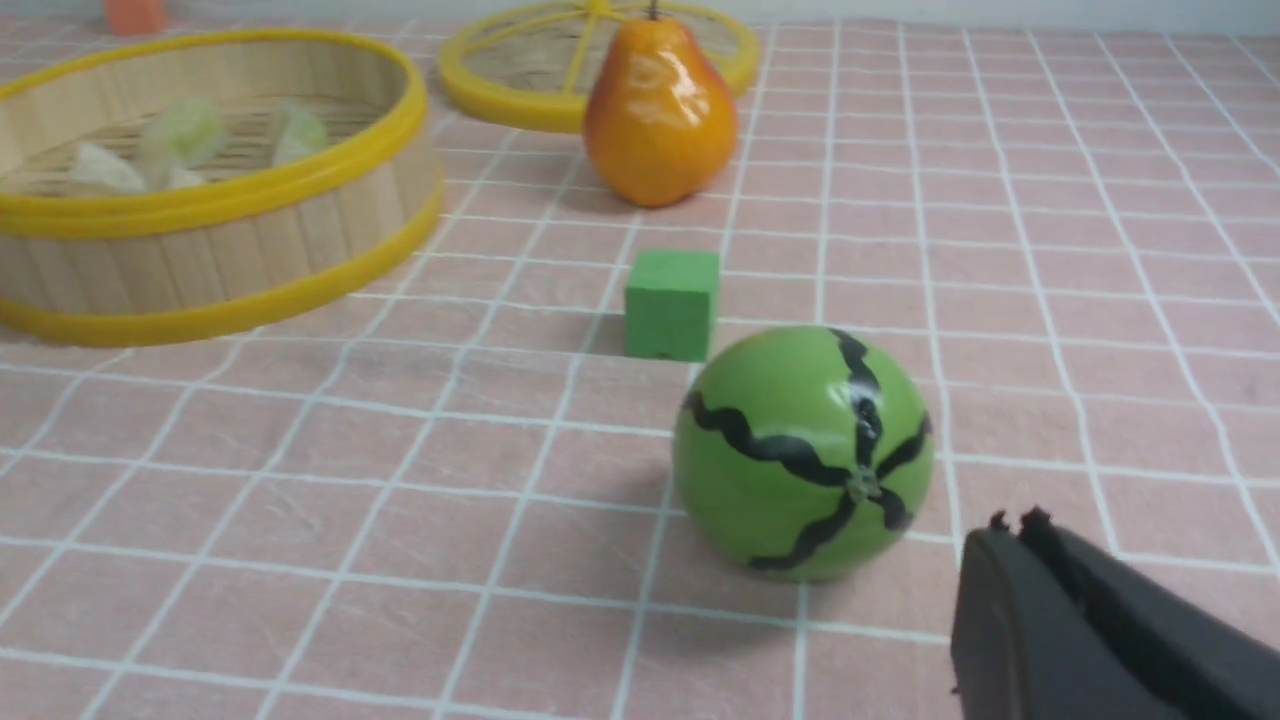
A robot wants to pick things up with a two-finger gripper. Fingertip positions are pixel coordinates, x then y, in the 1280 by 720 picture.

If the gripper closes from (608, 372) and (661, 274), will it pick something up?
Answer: Yes

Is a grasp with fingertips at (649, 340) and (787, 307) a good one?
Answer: No

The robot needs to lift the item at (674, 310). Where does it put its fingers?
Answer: [[610, 314], [743, 333]]

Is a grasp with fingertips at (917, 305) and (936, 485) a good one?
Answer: No

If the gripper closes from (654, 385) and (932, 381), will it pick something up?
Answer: No

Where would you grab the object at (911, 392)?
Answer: [[649, 466], [960, 451]]

